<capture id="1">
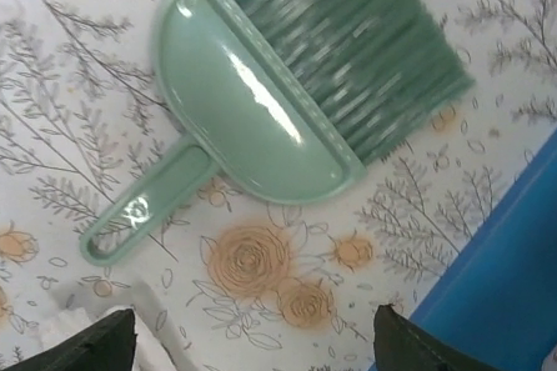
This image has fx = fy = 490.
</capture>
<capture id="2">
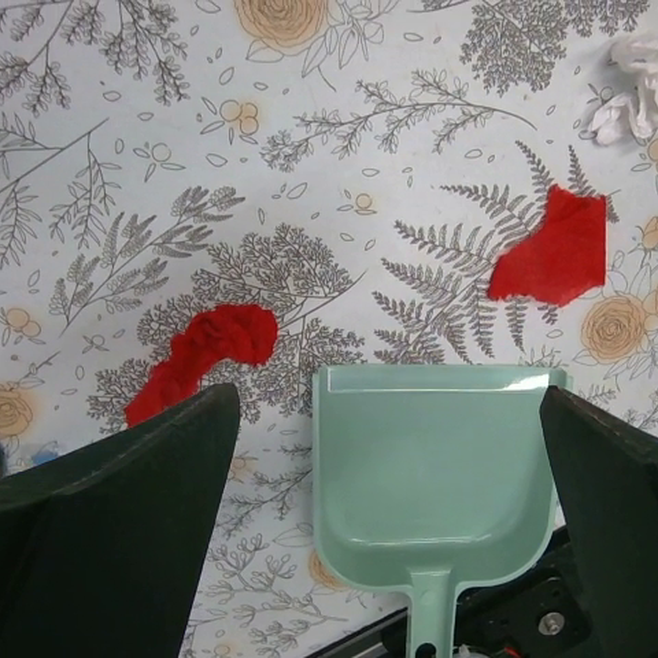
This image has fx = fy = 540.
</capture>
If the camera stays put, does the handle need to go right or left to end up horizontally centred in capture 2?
left
